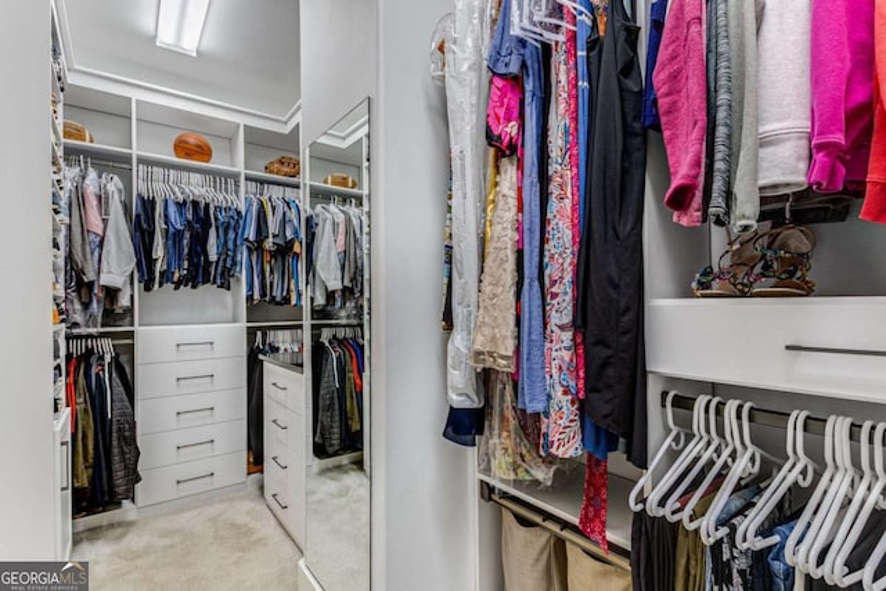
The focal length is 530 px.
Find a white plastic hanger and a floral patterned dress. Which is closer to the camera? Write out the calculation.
White plastic hanger: pixel (849, 512), depth ~ 100.5 cm
Floral patterned dress: pixel (558, 276), depth ~ 139.9 cm
Depths: 100.5 < 139.9
Closer: white plastic hanger
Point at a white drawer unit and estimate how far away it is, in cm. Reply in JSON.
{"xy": [285, 449], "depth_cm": 278.1}
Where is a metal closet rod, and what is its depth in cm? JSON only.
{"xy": [763, 415], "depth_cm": 119.6}
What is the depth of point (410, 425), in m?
1.764
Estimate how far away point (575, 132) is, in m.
1.385
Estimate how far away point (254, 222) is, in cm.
345.2
